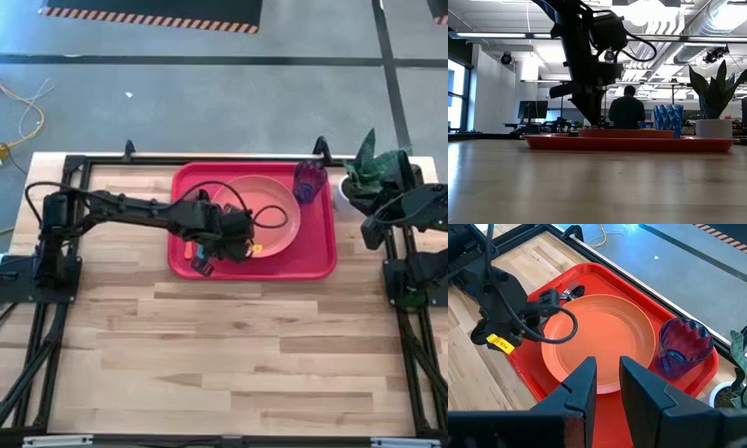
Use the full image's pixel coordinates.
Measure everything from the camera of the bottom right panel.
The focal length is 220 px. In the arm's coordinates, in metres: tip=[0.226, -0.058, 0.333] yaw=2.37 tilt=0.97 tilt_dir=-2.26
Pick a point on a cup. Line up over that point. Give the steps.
Cup: pixel (684, 346)
Going straight down, the gripper lands at: (617, 446)
Error right in the image ≈ 0.143 m
Error up in the image ≈ 0.168 m
Image right, in the arm's axes = (cos(yaw), sin(yaw)) = (cos(2.37), sin(2.37)) = (-0.717, 0.697)
Image up, in the arm's axes = (-sin(yaw), cos(yaw)) = (-0.697, -0.717)
Move = error right × image right + error up × image up = 0.143 × (-0.717, 0.697) + 0.168 × (-0.697, -0.717) = (-0.220, -0.021) m
New position = tip + move = (0.226, -0.058) + (-0.220, -0.021) = (0.006, -0.079) m
Distance to move = √((-0.220)² + (-0.021)²) = 0.221 m
Lined up before moving (within 0.02 m)? 0.221 ≥ 0.02, so no
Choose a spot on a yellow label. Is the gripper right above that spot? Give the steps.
Yellow label: pixel (500, 343)
Going straight down, the gripper lands at: (617, 446)
Error right in the image ≈ -0.172 m
Error up in the image ≈ 0.126 m
Image right, in the arm's axes = (cos(yaw), sin(yaw)) = (cos(2.37), sin(2.37)) = (-0.717, 0.697)
Image up, in the arm's axes = (-sin(yaw), cos(yaw)) = (-0.697, -0.717)
Move = error right × image right + error up × image up = -0.172 × (-0.717, 0.697) + 0.126 × (-0.697, -0.717) = (0.036, -0.210) m
New position = tip + move = (0.226, -0.058) + (0.036, -0.210) = (0.262, -0.268) m
Distance to move = √(0.036² + (-0.210)²) = 0.213 m
Lined up (within 0.02 m)? 0.213 ≥ 0.02, so no
